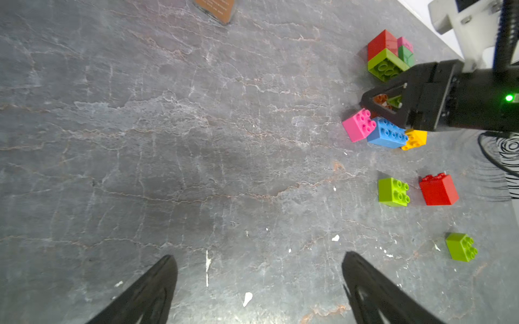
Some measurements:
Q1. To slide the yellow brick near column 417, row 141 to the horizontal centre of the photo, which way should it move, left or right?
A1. Left.

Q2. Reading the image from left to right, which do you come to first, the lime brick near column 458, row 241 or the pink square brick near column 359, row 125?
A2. The pink square brick.

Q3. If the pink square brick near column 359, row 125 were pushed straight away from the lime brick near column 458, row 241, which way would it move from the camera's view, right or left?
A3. Left.

